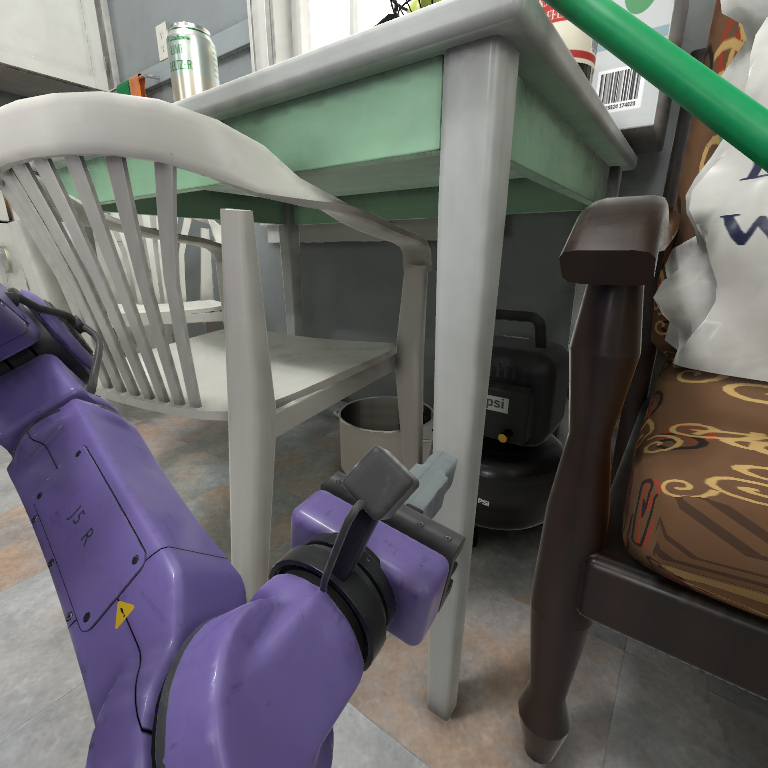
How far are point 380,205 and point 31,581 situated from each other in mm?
1110

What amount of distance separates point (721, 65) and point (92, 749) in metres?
0.949

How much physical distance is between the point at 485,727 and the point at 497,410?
457 millimetres

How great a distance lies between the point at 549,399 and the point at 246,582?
0.570 m

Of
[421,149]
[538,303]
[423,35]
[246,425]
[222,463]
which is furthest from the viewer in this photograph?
[222,463]

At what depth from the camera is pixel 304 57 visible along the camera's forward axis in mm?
386

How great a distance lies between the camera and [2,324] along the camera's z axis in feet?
0.818

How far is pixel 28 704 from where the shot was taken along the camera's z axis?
1.828ft

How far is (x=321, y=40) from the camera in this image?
91.62 inches

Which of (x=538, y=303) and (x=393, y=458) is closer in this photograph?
(x=393, y=458)

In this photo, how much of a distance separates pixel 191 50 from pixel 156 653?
72.3cm

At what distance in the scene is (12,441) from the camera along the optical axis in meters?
0.273

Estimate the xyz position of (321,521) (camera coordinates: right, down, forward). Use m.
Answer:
(-0.036, 0.080, 0.241)

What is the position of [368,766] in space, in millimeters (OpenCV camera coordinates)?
(-18, 453, 491)

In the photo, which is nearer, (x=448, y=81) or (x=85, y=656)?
(x=85, y=656)

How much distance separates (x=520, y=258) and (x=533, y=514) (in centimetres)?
60.4

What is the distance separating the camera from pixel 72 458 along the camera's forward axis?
25.2 cm

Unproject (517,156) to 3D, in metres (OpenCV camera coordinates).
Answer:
(0.132, -0.224, 0.409)

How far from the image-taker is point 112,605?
19.0 cm

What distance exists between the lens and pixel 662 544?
33.4cm

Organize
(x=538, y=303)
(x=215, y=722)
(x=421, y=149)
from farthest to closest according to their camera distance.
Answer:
(x=538, y=303) > (x=421, y=149) > (x=215, y=722)

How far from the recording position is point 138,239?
0.434 metres

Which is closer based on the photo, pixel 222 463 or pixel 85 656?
pixel 85 656
